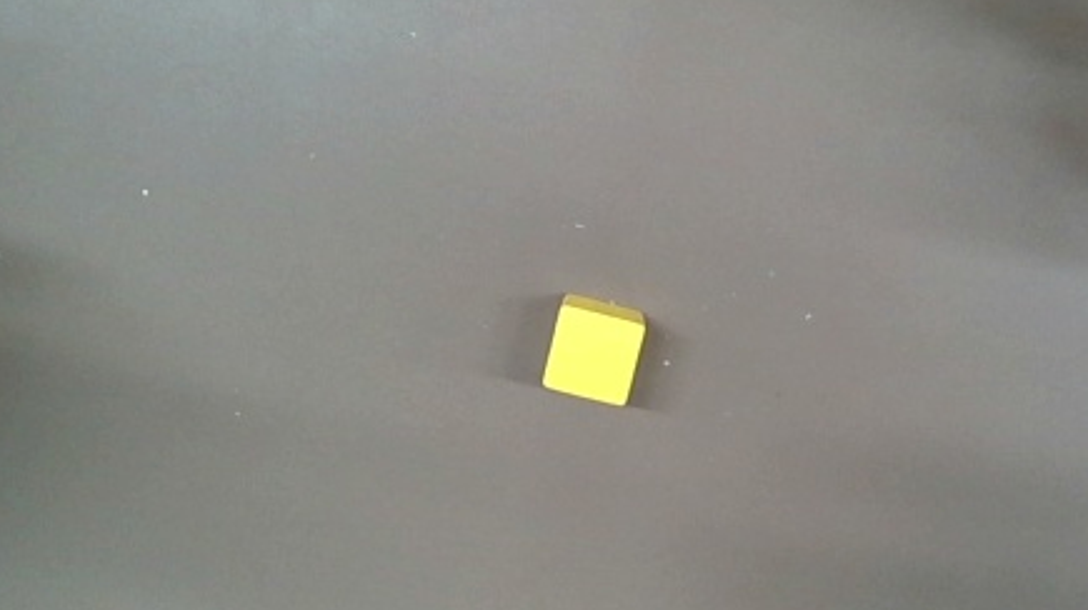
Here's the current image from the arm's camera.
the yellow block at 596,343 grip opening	5 cm
